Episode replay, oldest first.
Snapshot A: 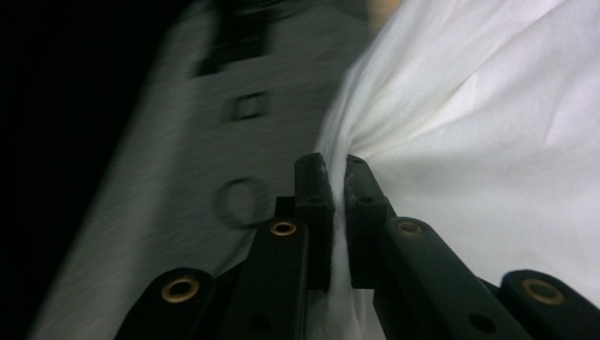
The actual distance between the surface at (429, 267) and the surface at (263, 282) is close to 1.3 inches.
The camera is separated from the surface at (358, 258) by 3.2 inches.
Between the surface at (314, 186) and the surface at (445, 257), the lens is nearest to the surface at (445, 257).
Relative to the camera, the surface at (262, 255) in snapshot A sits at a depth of 2.5 inches.
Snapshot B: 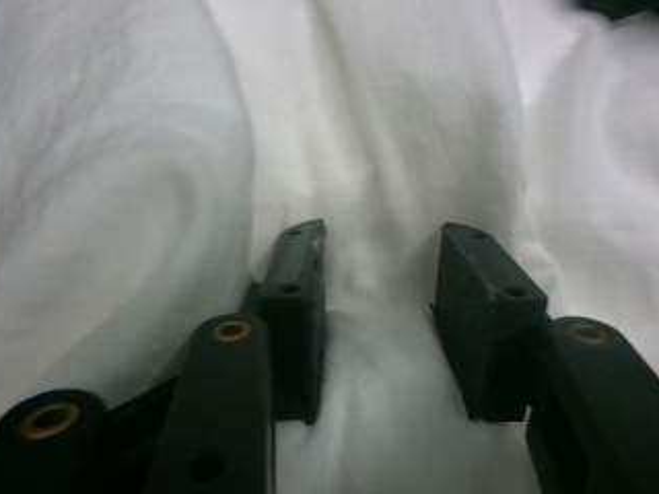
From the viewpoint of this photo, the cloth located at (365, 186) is 4.7 inches away.
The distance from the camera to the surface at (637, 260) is 4.6 inches.
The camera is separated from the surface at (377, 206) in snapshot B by 4.6 inches.
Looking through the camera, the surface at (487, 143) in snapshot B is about 4.2 inches away.
